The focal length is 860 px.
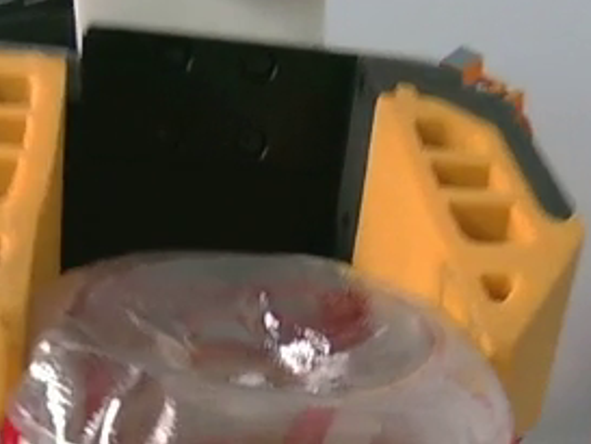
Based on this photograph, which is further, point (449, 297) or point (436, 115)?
point (436, 115)

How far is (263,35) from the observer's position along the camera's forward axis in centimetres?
17.0

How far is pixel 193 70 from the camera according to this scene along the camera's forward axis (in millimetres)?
161

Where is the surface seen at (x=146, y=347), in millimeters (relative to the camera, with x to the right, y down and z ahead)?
(-16, 13, 90)

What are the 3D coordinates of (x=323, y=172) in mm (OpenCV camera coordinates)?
(5, -10, 171)

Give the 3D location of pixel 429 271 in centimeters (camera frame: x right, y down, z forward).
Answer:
(1.9, 0.7, 11.9)

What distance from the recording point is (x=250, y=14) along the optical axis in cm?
16.9

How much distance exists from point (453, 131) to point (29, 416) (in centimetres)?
9.1

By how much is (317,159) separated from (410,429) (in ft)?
0.301

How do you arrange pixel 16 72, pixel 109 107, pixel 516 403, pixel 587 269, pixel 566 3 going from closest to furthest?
pixel 516 403, pixel 16 72, pixel 109 107, pixel 566 3, pixel 587 269

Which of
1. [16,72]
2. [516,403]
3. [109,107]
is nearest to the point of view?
[516,403]

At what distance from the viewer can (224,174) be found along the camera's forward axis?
16.8cm

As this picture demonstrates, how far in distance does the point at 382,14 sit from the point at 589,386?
41.8cm

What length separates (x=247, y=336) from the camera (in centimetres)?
9.7

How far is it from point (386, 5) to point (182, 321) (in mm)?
608

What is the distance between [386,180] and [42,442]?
7.8 cm

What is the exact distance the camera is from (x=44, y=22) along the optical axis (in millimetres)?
242

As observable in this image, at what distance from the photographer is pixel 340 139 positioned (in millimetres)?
169

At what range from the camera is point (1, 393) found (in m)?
0.092

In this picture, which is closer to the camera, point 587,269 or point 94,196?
point 94,196

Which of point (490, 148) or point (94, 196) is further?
point (94, 196)

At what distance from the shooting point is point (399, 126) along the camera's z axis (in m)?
0.141

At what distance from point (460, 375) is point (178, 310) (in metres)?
0.033
